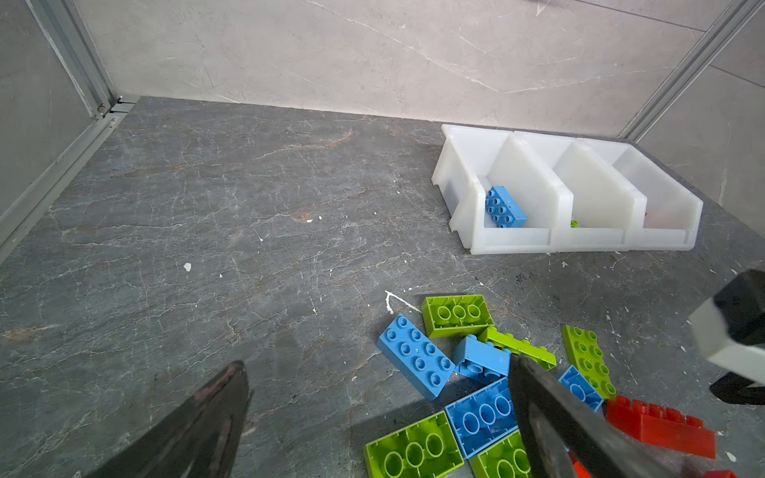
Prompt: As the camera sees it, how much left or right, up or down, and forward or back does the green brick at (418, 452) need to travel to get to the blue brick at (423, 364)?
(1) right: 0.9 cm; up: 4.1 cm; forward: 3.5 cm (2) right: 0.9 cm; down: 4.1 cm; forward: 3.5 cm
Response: (1)

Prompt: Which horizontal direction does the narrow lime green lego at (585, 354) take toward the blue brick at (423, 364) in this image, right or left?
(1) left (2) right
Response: (1)

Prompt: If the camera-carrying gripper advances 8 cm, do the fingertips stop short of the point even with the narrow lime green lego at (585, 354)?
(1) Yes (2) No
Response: (1)

